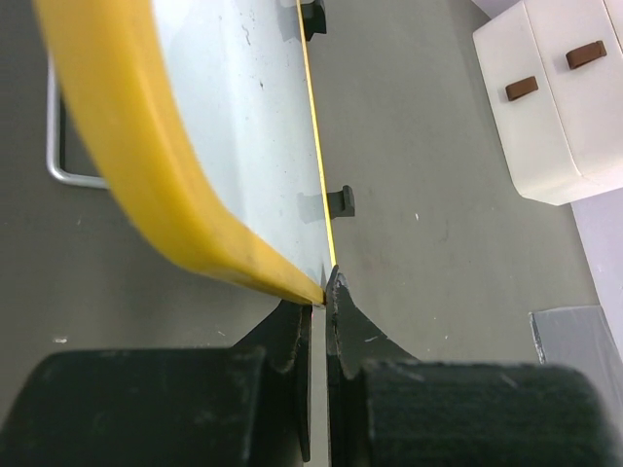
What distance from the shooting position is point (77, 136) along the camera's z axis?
0.173 meters

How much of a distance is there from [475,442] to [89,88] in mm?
48

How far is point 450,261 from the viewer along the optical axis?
35.9cm

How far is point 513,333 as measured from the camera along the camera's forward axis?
405 mm

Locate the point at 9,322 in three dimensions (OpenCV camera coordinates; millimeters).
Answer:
(-114, 33, 140)

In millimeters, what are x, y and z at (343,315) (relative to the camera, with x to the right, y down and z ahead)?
(7, 22, 103)

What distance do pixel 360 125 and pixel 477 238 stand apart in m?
0.189

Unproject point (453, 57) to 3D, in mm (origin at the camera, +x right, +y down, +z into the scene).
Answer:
(181, -234, 501)

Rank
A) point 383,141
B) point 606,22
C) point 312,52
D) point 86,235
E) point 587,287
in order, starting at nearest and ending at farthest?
point 86,235 < point 312,52 < point 383,141 < point 606,22 < point 587,287

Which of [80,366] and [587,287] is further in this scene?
[587,287]

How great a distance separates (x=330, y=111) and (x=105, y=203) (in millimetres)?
186

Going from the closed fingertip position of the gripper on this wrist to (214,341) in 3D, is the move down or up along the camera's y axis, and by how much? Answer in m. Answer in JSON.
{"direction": "down", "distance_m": 0.035}

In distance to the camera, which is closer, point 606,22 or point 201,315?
point 201,315

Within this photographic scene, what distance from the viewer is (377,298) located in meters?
0.278

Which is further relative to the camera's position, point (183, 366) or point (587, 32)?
point (587, 32)

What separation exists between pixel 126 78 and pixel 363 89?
32.6 centimetres

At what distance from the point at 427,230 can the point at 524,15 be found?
391mm

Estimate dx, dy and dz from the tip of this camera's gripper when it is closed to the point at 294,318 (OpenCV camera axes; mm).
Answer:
(-7, 3, -49)

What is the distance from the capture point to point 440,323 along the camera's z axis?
1.054 feet

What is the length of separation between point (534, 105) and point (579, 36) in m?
0.089

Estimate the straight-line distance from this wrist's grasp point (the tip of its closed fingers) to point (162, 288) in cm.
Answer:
8.0

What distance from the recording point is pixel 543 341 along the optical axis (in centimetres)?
44.8

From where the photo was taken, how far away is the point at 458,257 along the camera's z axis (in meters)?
0.371

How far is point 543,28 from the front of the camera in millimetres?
499

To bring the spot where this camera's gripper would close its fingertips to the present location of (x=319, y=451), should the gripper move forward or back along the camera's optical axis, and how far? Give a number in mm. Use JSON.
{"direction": "forward", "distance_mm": 65}

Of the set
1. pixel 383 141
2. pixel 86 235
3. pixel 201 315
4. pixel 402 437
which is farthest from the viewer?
pixel 383 141

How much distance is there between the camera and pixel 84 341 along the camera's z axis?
0.504 feet
